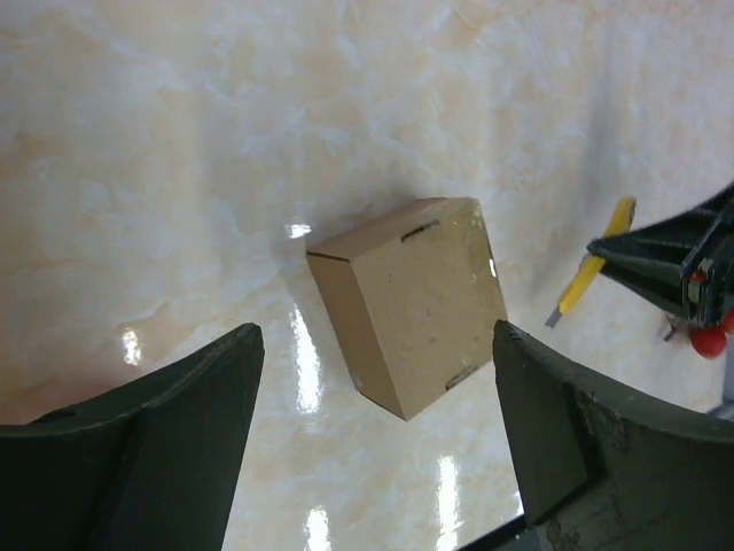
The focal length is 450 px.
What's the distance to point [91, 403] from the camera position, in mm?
83 mm

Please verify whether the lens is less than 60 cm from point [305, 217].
Yes

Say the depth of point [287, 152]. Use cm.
28.2 cm

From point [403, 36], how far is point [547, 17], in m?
0.164 m

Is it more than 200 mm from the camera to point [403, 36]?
Yes

